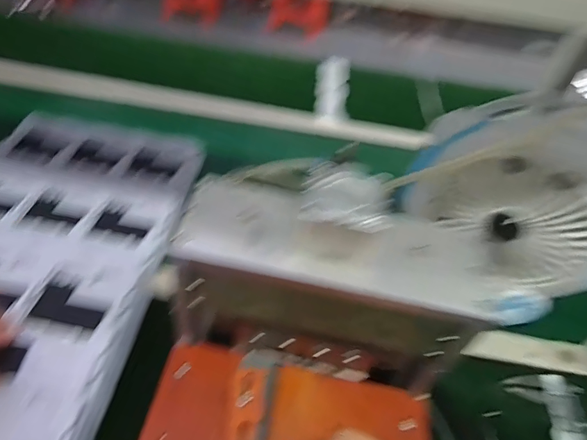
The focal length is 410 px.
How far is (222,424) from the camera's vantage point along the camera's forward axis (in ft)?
1.071

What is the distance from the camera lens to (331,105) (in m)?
0.930

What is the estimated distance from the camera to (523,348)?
56.2cm

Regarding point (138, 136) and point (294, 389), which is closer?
point (294, 389)

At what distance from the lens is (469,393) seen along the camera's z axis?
1.646 feet

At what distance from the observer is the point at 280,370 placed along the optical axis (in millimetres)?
361

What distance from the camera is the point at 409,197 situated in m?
0.557

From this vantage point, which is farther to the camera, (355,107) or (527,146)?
(355,107)

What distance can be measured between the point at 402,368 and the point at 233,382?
15.2 cm

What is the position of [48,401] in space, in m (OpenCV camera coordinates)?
(-0.230, 0.170, 0.364)

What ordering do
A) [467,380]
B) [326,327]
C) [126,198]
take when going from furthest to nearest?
[126,198]
[467,380]
[326,327]

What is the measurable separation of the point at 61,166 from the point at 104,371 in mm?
384

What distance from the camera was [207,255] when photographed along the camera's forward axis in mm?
291

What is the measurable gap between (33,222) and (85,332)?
0.722 feet

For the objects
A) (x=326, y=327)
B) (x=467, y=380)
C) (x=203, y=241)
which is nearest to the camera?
(x=203, y=241)

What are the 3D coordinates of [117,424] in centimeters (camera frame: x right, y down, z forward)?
(-18.7, 21.7, 41.8)

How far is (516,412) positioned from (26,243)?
63.0 cm

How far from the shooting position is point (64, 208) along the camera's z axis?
22.80 inches

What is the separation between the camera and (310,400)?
1.150ft

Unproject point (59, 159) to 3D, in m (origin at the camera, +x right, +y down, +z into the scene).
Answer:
(-0.381, -0.098, 0.632)

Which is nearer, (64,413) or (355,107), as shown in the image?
(64,413)

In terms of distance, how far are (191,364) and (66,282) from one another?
207mm
